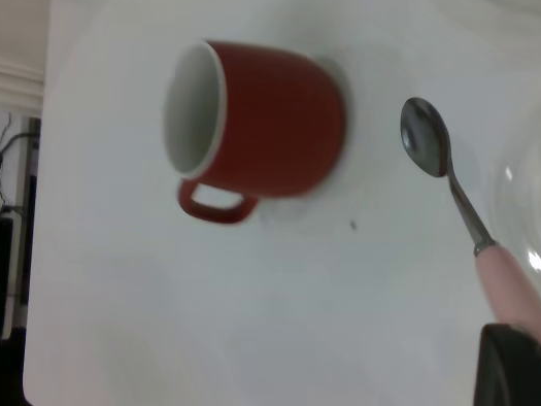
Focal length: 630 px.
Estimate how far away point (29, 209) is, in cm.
126.2
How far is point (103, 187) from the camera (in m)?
0.700
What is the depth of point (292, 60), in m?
0.374
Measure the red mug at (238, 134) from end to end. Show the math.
Real size ≈ 10.9 cm
Edges: (163, 125), (340, 147)
Size in the image = √((340 − 163)² + (147 − 125)²) = 178 px
